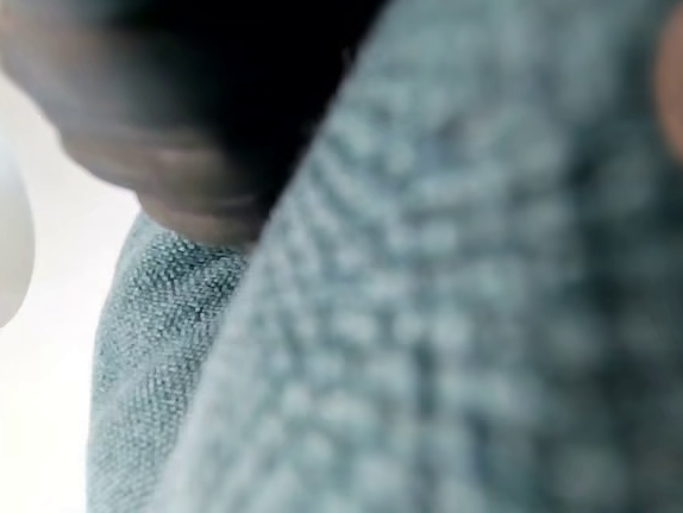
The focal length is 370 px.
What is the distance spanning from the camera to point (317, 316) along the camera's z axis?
4.4 centimetres

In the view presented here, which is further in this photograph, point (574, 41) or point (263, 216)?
point (263, 216)

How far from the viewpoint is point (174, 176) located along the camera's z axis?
0.06 metres

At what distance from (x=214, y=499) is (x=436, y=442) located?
0.03 metres

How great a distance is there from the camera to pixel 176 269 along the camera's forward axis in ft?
0.25

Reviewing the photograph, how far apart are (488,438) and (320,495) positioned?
2.3cm

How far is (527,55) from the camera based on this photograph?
3.7 cm

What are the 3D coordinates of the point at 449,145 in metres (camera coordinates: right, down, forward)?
(0.015, -0.016, 0.055)

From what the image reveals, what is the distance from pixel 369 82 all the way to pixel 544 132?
0.02 m

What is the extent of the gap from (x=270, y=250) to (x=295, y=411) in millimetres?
22

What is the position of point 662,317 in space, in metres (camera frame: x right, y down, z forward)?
(0.025, 0.005, 0.030)

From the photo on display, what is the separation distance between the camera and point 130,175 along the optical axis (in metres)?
0.06

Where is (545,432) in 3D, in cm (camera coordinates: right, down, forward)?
(2.2, 1.9, 4.0)

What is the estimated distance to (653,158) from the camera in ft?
0.10

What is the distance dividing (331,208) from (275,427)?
2.7 cm

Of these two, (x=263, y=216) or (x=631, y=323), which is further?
(x=263, y=216)

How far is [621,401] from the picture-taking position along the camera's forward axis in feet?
0.13

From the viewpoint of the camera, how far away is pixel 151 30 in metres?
0.04

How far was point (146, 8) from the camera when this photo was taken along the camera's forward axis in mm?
39
